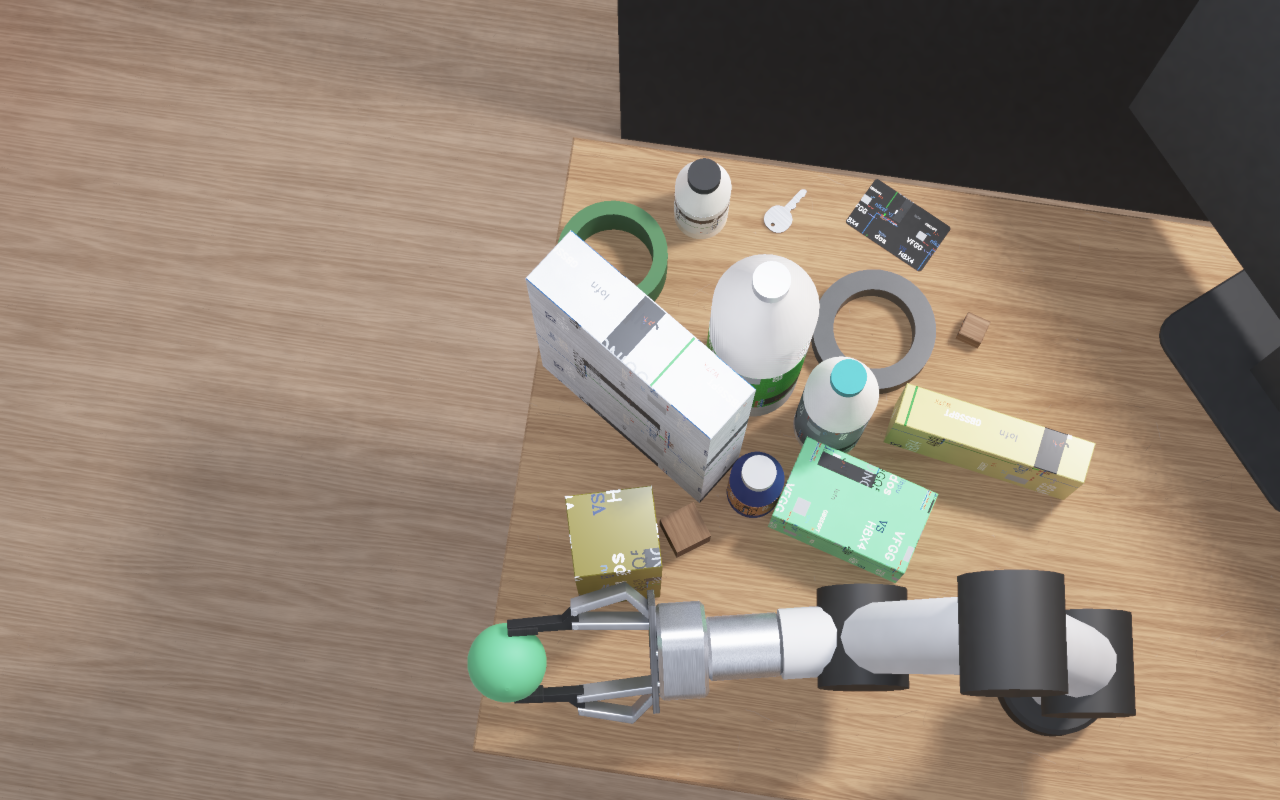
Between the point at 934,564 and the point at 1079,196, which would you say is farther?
the point at 1079,196

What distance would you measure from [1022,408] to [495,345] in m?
1.092

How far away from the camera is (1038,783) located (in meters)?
1.819

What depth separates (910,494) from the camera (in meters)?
1.808

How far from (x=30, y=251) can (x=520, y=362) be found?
2.321 feet

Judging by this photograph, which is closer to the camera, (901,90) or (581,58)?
(901,90)

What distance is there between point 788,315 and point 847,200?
336mm

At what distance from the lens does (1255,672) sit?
184.0 centimetres

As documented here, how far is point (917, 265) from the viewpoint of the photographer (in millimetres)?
1922

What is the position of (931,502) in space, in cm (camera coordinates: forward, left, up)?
(180.6, -25.8, -9.1)

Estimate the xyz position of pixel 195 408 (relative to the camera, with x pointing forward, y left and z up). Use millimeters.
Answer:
(2810, 613, -12)

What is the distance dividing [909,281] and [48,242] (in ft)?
4.772

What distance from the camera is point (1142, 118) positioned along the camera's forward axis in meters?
1.867

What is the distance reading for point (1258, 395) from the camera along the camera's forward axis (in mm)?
1885

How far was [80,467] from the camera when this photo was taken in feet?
9.160

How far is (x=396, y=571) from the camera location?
9.059 ft

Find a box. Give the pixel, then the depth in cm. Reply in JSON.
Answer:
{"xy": [853, 510], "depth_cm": 180.5}

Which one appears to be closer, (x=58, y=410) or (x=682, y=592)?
(x=682, y=592)
